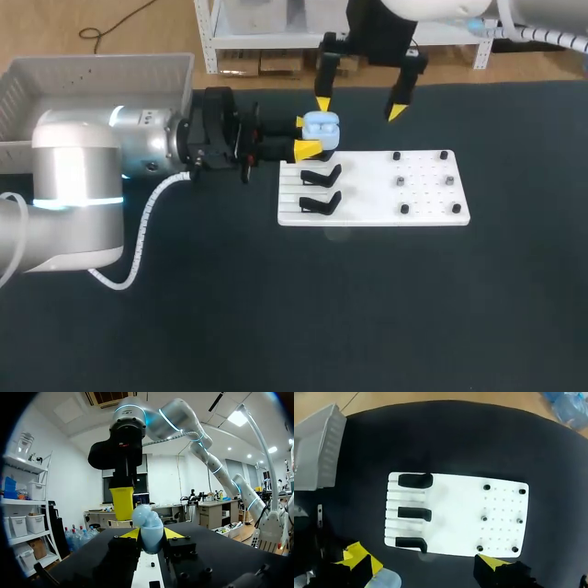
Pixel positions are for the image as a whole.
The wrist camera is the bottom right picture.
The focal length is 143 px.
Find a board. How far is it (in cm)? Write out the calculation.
Location: (457, 494)
Opposite edges: (452, 554), (459, 475)
Size in the image = √((459 - 452)² + (554 - 475)²) = 79 px
Real size ≈ 15.7 cm
Depth = focal length × real size / size in the image = 143 × 15.7 / 79 = 28.4 cm
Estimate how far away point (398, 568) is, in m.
0.300
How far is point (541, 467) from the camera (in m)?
0.240
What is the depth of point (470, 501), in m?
0.264
